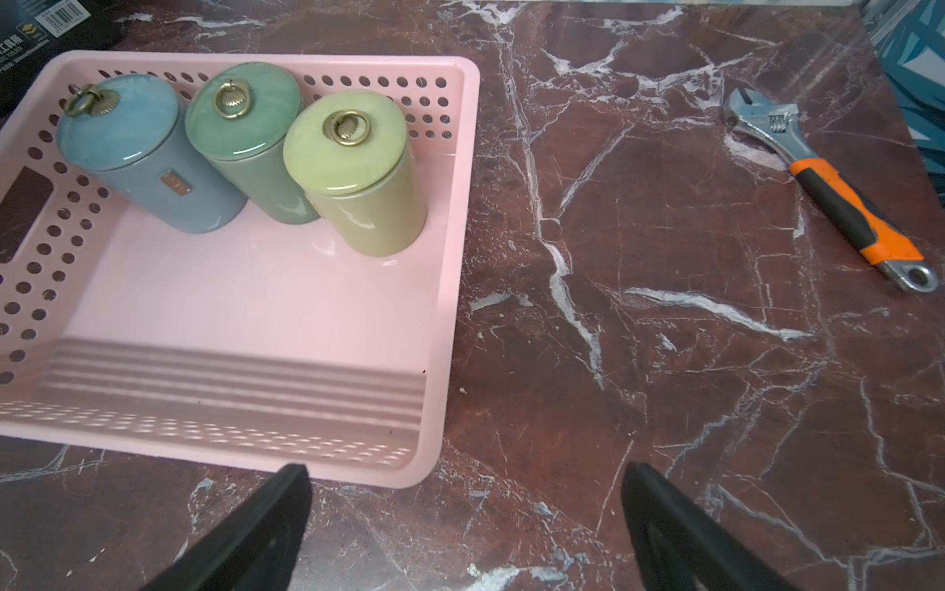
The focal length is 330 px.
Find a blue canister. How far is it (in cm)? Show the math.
Pixel: (119, 136)
Edge pixels: (127, 197), (183, 110)
Span in the image = √((183 − 127)² + (197 − 110)²) = 103 px
True span ≈ 7.3 cm
Depth = focal length × true span / span in the image = 330 × 7.3 / 103 = 23.4 cm
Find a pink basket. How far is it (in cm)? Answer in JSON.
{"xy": [244, 345], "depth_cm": 26.0}
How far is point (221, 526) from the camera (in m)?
0.070
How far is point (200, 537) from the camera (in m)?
0.221
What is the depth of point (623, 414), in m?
0.231
